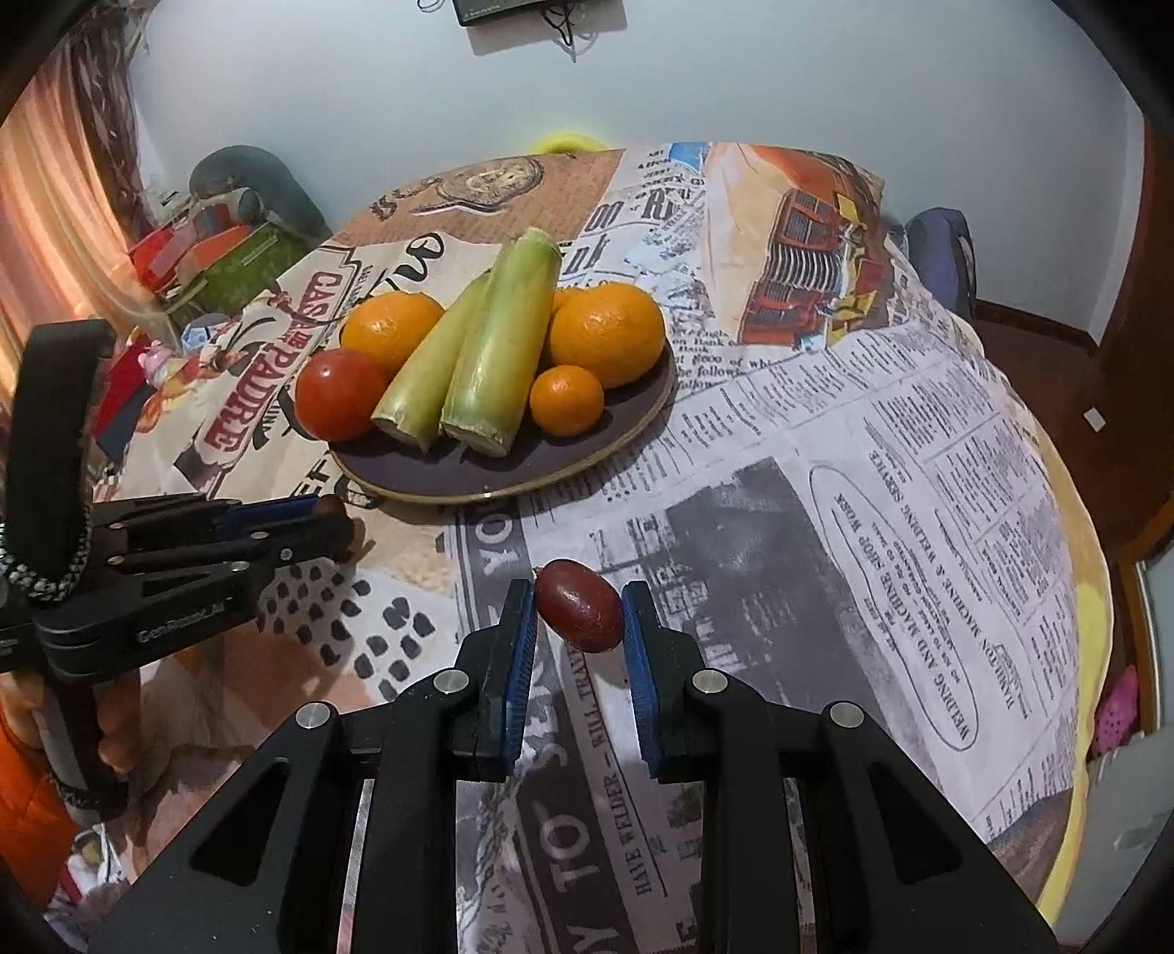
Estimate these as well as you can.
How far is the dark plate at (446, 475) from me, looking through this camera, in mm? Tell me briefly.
The dark plate at (446, 475) sits about 202 millimeters away.
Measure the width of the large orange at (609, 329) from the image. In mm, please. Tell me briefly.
Looks like 55 millimeters.
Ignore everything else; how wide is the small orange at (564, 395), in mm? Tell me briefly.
I'd estimate 33 millimeters.
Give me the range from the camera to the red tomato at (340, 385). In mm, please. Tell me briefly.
Roughly 192 millimeters from the viewpoint.
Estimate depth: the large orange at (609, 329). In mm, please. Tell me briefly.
Depth: 203 millimeters.
